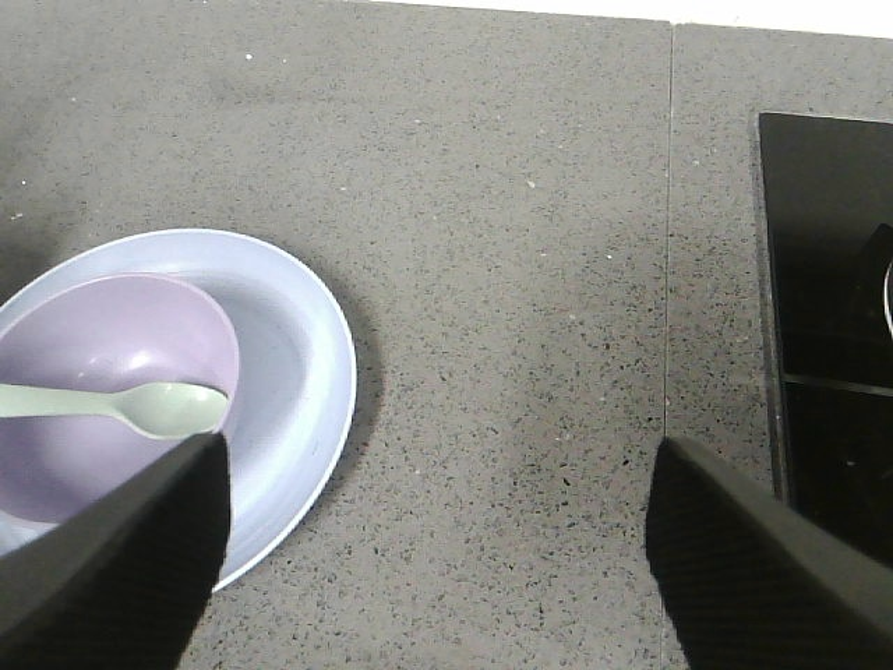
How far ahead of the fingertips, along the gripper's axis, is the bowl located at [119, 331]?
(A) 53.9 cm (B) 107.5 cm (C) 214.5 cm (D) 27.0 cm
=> D
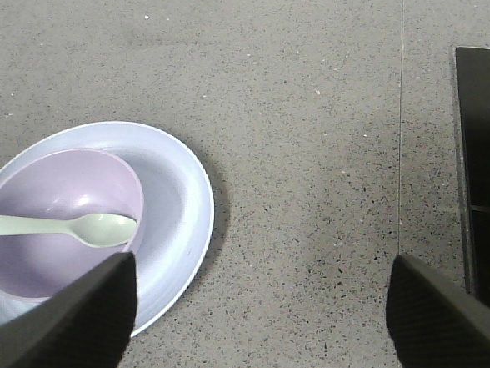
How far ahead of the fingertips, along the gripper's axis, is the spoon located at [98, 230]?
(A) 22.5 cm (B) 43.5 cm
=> A
